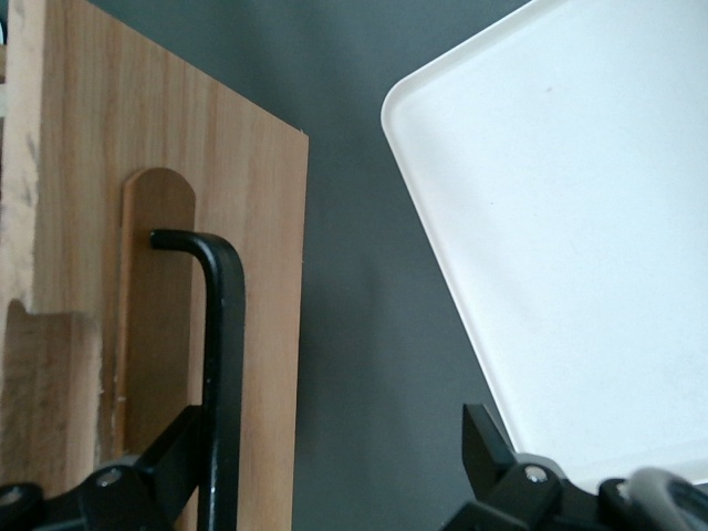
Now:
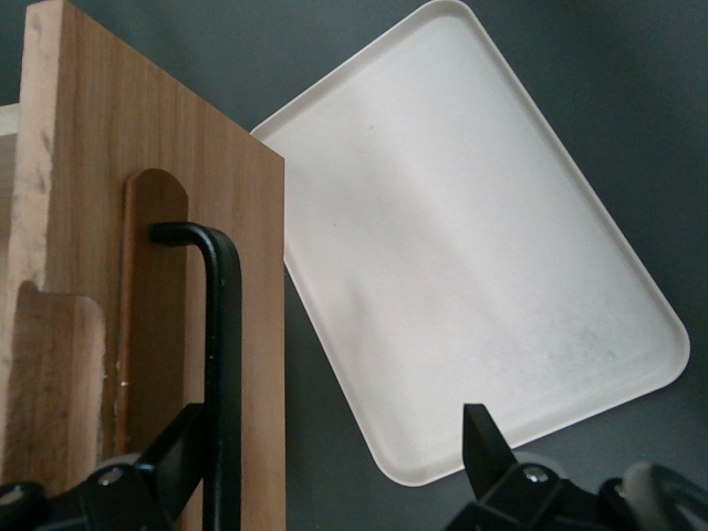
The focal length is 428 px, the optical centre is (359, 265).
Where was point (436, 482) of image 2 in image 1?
hidden
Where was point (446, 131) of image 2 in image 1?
[651, 100]
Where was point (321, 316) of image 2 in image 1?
[466, 306]
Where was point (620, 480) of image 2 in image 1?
on the gripper
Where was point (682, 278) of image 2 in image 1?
out of view
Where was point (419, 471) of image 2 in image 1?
hidden
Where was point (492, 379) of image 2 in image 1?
[678, 400]
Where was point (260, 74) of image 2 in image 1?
[407, 16]
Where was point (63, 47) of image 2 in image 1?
moved
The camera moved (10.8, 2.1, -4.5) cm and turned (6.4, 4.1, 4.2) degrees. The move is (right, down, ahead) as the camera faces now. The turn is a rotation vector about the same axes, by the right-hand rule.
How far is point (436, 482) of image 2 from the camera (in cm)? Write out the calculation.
Same point in image 1: hidden, so can't triangulate
Depth by eye ~ 37.3 cm
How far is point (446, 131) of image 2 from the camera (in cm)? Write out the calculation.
Same point in image 1: (651, 100)
Lens distortion: small
With the camera's turn undone = (651, 100) rotated by (-6.4, -4.1, -4.2) degrees = (589, 141)
Shift in x = 589 - 446 = 143 px
Pixels from centre = 589 - 359 = 230 px
Depth = (focal length * move right - pixels from centre * move ahead) / shift = (428 * 10.8 - 230 * (-4.5)) / 143 = (4622.4 - (-1035)) / 143 = 5657.4 / 143 = 39.6 cm
